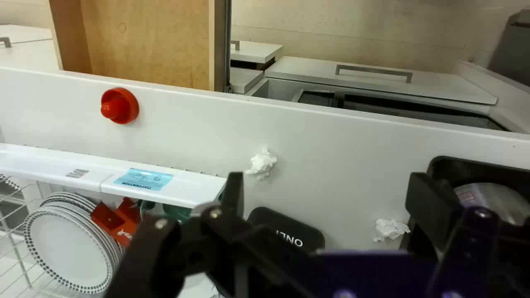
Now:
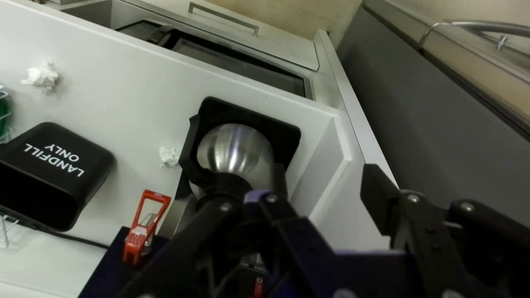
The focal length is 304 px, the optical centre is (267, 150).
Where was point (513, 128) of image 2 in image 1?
out of view
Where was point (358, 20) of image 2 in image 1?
[510, 39]
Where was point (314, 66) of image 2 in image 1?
[491, 100]
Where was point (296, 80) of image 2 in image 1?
[482, 119]
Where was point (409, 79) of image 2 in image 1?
out of view
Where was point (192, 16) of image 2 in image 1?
[343, 77]
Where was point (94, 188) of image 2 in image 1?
hidden
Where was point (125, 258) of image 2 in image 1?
out of view
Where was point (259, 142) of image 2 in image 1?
[521, 201]
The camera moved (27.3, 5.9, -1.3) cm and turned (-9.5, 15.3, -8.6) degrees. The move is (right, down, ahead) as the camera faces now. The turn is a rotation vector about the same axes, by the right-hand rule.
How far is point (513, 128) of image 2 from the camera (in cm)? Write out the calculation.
Match in image 1: out of view, so can't triangulate
Estimated depth ≈ 41.3 cm
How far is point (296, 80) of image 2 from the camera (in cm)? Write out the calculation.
Match in image 1: (482, 119)
Lens distortion: small
Without the rotation = (482, 119) rotated by (9.5, -15.3, 8.6) degrees = (386, 98)
Shift in x = 386 − 296 = 90 px
Pixels from centre = 386 − 267 = 119 px
Depth = (focal length × move right − pixels from centre × move ahead) / shift = (304 × 27.3 − 119 × (-1.3)) / 90 = (8299.2 − (-154.7)) / 90 = 8453.9 / 90 = 93.9 cm
